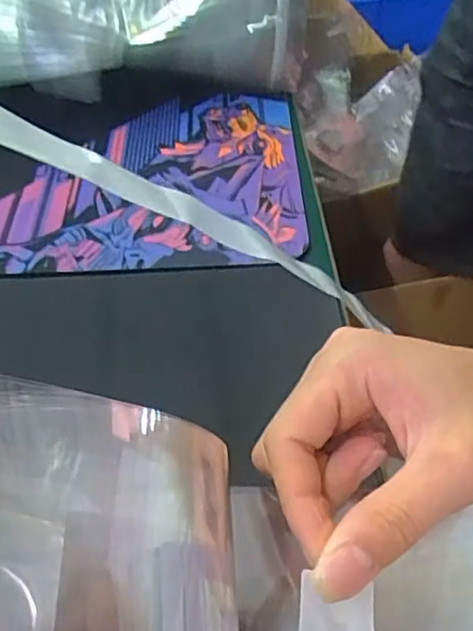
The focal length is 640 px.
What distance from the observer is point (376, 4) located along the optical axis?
1209 millimetres

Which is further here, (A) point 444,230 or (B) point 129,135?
(A) point 444,230

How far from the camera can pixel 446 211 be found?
815 millimetres

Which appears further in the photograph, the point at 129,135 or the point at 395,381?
the point at 129,135

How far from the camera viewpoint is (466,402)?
0.219 metres

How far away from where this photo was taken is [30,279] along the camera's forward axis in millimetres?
465

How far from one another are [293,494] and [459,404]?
65 mm

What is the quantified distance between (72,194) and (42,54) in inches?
5.65

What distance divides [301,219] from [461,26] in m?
0.403

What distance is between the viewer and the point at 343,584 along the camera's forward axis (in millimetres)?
202

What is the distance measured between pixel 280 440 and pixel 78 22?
1.592 feet

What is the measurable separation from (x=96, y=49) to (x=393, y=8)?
84.5cm

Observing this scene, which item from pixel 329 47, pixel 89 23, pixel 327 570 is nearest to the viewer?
pixel 327 570

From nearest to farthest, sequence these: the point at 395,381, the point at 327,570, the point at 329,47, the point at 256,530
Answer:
the point at 327,570 < the point at 395,381 < the point at 256,530 < the point at 329,47

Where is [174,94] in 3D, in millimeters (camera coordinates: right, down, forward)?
(-59, -210, 617)

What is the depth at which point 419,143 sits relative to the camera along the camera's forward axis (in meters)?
0.818

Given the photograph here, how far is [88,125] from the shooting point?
635 mm

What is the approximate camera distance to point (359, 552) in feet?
0.669

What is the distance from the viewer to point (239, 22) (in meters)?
0.582

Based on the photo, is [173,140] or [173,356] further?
[173,140]

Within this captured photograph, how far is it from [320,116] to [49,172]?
0.628m

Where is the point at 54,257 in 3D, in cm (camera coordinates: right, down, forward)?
(-13.4, -4.2, 47.3)

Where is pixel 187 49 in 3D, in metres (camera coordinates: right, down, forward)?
(-0.044, -0.240, 0.587)
